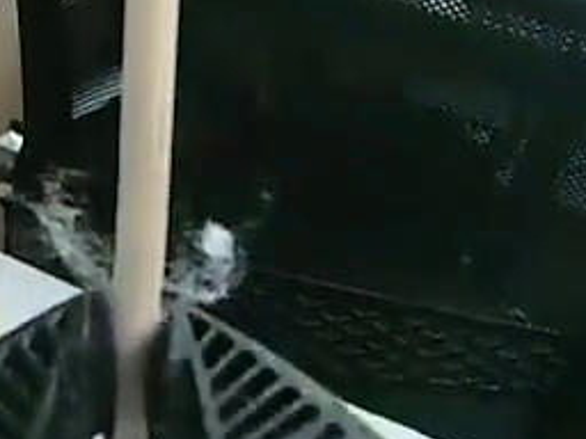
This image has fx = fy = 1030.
Question: What depth does the camera see the spot at pixel (191,401) at in centimetres? Round it.
Answer: Around 12 cm.

Question: From the camera, how far is the spot at pixel (65,133) in centimetres? Round it.
Answer: The spot at pixel (65,133) sits about 71 cm away.

Question: What distance separates the spot at pixel (360,369) from the camera in centimetres? Round it.
Answer: That's 67 cm.

Question: depth from camera for the spot at pixel (465,344)
Report lengths in centimetres. Round it.
Answer: Estimated at 65 cm.

Question: Distance of the spot at pixel (17,426) from the lens in centimetres? Round it.
Answer: I'd estimate 10 cm.

Question: How far back from the lens is the spot at pixel (333,275) in centimetres? Round it.
Answer: The camera is 66 cm from the spot at pixel (333,275).

